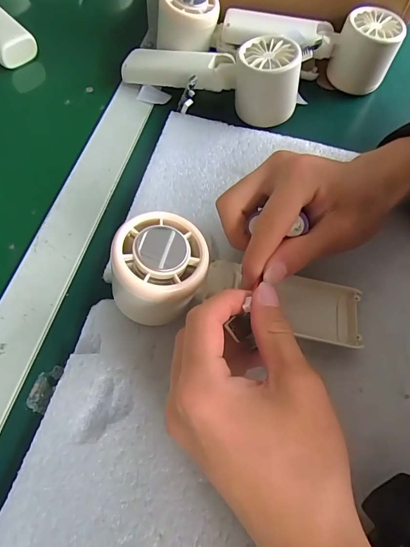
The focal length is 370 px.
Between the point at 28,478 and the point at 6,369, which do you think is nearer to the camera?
the point at 28,478

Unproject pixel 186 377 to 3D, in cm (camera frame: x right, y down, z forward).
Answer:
(-0.8, 4.6, 16.1)

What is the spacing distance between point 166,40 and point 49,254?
0.775ft

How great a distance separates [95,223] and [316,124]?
25.0 centimetres

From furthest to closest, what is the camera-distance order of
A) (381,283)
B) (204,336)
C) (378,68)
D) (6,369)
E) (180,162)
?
(378,68) → (180,162) → (381,283) → (6,369) → (204,336)

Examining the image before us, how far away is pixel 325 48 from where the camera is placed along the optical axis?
0.358 meters

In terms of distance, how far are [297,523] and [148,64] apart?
14.72 inches

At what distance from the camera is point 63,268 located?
0.898ft

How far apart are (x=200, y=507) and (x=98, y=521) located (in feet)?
0.181

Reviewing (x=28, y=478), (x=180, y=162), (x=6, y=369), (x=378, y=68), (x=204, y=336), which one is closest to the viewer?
(x=204, y=336)

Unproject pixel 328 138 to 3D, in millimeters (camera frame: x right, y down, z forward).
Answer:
(132, -144, 402)

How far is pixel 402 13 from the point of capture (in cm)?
35.7

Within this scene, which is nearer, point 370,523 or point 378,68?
point 370,523

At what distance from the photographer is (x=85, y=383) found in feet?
0.749

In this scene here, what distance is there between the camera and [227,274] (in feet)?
0.789

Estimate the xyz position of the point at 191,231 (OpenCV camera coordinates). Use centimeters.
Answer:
(-0.8, -2.5, 22.4)

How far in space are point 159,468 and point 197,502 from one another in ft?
0.090

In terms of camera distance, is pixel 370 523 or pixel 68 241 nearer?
pixel 370 523

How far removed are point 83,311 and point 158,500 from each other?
0.420 ft

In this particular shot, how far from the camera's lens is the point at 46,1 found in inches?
18.63

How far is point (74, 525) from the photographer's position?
0.633ft

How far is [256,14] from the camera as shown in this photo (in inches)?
14.45

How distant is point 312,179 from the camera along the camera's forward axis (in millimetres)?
211
